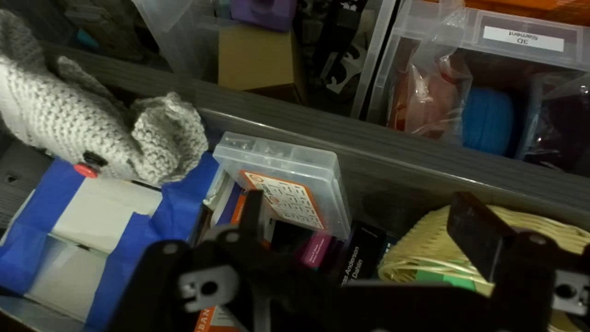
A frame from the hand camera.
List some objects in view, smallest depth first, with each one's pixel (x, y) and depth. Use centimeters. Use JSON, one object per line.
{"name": "wicker basket", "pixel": [428, 246], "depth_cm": 22.2}
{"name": "gray crocheted toy", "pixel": [73, 116], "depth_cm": 23.4}
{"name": "clear plastic bin", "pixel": [303, 186], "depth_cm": 26.2}
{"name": "clear plastic bin", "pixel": [541, 41], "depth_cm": 35.6}
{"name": "pink book", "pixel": [313, 256], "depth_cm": 38.3}
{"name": "brown cardboard box", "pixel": [259, 61], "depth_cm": 43.2}
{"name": "clear plastic bin", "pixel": [185, 32], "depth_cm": 47.0}
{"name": "clear plastic bin", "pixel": [48, 22], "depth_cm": 55.7}

